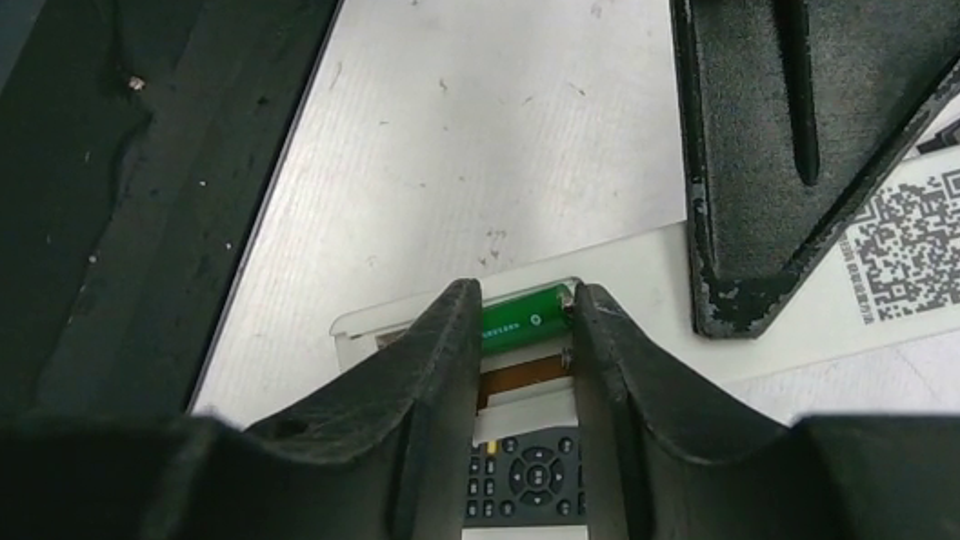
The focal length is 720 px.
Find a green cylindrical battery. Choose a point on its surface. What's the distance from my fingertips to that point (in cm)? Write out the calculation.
Where the fingertips would meet: pixel (523, 304), depth: about 14.9 cm
Green cylindrical battery: pixel (515, 324), depth: about 15.3 cm
Ahead = object depth - fingertip depth = 15.3 - 14.9 = 0.4 cm
Right of the fingertips: about -0.2 cm
Down from the fingertips: about 0.5 cm
Straight-line distance = sqrt(ahead^2 + right^2 + down^2) = sqrt(0.4^2 + (-0.2)^2 + 0.5^2) = 0.7 cm
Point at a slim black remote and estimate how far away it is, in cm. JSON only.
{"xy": [524, 479], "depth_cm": 34.3}
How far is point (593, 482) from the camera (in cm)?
10.8
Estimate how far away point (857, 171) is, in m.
0.14
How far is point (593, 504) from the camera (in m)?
0.11
